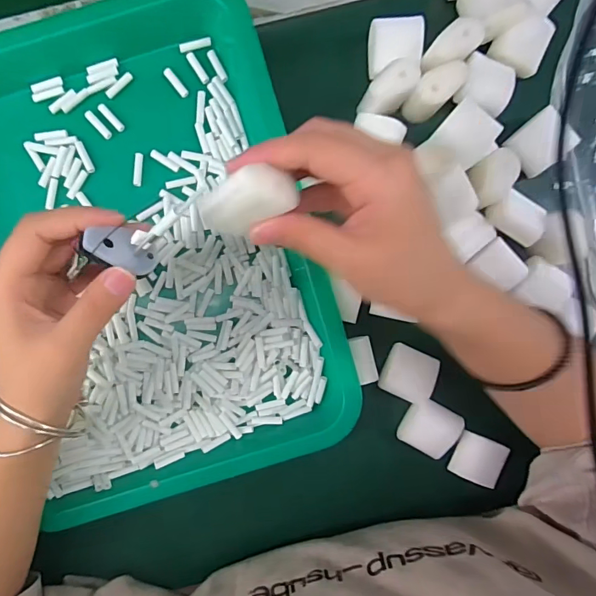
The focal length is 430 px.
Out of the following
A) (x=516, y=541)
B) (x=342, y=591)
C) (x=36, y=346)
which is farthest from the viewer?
(x=516, y=541)

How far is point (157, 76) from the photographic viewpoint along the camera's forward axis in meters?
0.32

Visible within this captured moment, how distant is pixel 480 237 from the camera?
1.074 feet

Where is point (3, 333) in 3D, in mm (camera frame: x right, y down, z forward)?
(-143, 17, 190)

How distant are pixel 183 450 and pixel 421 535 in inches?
6.79

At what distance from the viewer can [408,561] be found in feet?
0.87

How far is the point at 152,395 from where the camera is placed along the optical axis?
0.30 metres

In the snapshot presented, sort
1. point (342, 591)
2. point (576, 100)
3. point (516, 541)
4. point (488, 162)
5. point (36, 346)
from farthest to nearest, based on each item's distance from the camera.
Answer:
1. point (576, 100)
2. point (488, 162)
3. point (516, 541)
4. point (342, 591)
5. point (36, 346)

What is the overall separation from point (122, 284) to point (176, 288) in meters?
0.12

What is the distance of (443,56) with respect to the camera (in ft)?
1.07

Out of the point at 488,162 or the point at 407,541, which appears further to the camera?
the point at 488,162

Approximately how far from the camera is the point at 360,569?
0.27 m

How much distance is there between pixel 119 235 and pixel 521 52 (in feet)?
1.04

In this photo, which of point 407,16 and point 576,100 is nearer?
point 407,16

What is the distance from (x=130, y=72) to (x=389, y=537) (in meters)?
0.37

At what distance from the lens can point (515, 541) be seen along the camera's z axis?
11.09 inches

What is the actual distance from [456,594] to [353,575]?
5.9cm

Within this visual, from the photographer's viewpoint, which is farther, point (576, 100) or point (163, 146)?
point (576, 100)

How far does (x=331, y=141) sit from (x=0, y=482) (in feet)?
0.82

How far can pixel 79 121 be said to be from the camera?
0.31 m

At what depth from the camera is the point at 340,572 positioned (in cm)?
27.0

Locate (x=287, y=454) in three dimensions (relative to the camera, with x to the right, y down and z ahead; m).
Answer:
(-0.009, 0.113, 0.302)

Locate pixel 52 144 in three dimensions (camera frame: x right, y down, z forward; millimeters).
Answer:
(-179, -110, 301)
